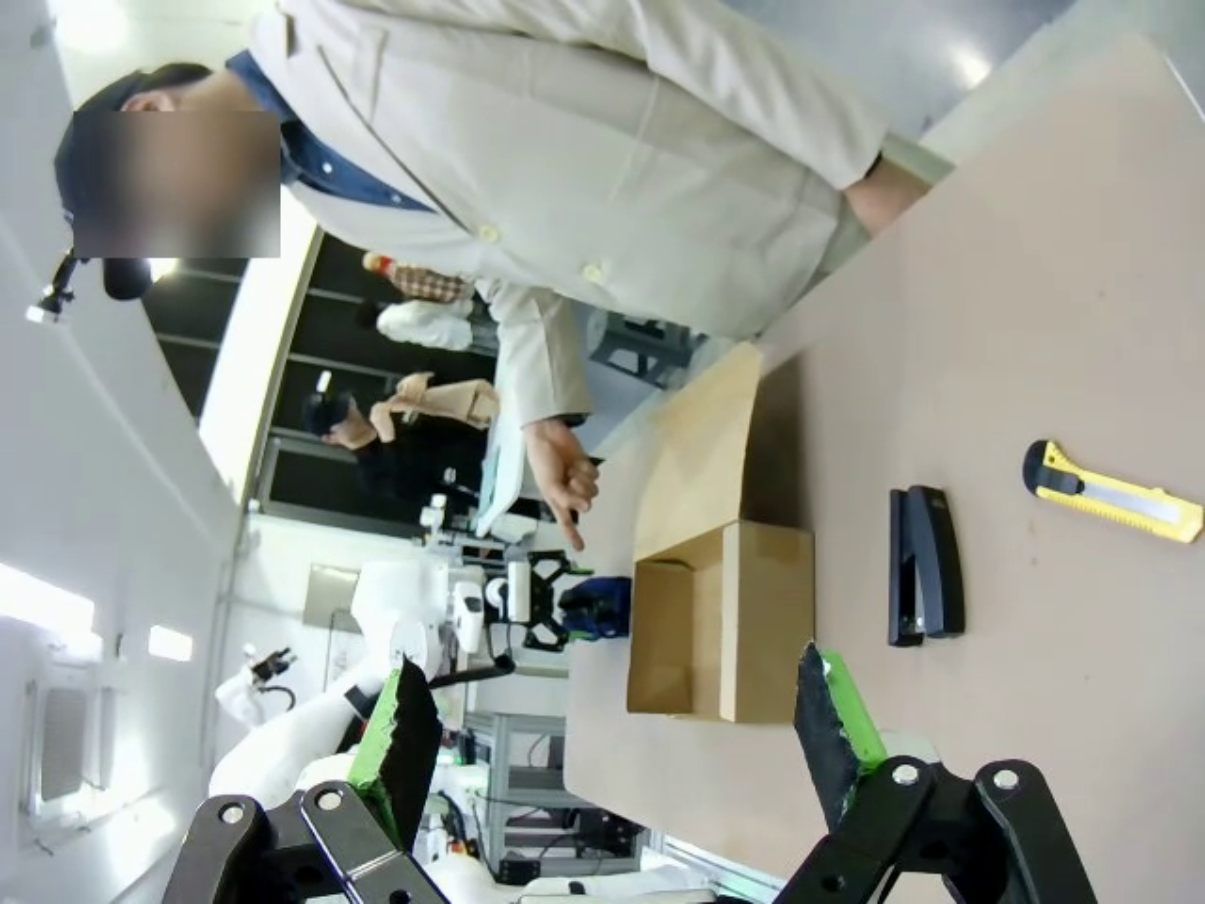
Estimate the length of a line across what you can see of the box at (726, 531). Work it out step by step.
True size: about 41.0 cm
Endpoints: (717, 719), (735, 348)
Apparent size = sqrt((735 - 717)^2 + (719 - 348)^2) = 371 px
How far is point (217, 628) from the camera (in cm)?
494.4
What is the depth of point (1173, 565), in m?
0.290
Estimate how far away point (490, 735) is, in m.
2.325
